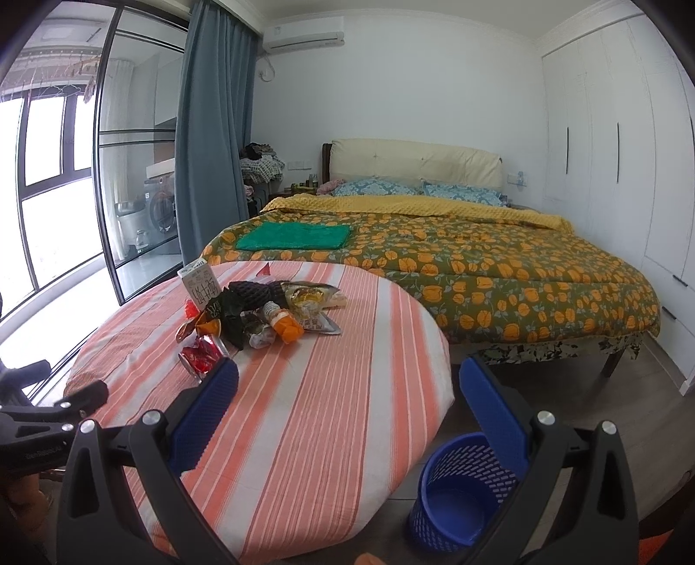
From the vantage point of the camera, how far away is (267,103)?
2257mm

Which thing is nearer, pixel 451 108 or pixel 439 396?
pixel 439 396

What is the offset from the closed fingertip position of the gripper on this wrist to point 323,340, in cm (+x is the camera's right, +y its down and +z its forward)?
(-3.8, 4.4, 26.7)

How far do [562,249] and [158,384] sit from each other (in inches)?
52.81

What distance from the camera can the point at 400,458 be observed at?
0.218 metres

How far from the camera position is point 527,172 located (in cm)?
212.9

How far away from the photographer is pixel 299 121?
231.9 centimetres

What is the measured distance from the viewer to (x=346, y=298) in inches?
19.14

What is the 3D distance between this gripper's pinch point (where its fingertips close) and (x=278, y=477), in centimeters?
16.7

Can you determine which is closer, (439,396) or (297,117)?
(439,396)

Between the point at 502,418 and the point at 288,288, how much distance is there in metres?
0.376

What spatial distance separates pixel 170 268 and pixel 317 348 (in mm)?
2063

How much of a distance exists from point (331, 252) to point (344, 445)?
1.887 feet

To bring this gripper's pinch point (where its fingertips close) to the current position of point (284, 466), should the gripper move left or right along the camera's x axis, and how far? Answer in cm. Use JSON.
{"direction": "left", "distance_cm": 6.1}

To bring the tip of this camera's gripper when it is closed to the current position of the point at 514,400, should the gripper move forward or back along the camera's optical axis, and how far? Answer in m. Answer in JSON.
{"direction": "back", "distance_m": 0.056}

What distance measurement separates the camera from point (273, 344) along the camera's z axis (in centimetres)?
38.5

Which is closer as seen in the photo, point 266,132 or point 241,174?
point 241,174

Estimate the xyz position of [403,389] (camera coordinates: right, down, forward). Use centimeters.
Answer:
(6.8, 12.4, 30.4)

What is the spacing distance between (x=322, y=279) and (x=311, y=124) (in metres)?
2.378

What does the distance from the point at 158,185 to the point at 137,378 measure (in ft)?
8.678

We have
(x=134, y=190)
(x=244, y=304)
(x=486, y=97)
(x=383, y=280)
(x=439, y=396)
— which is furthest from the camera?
(x=134, y=190)

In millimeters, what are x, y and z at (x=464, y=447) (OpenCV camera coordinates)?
(241, 330, 443)

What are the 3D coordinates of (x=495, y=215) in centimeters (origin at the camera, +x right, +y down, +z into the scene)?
(81.3, -39.6, 127.1)

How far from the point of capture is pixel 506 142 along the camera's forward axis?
205.0cm

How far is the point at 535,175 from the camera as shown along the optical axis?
2.118 metres

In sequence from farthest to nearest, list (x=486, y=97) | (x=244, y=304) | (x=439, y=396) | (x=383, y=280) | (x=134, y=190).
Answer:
(x=134, y=190), (x=486, y=97), (x=383, y=280), (x=244, y=304), (x=439, y=396)

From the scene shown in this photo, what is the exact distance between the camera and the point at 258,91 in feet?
7.213
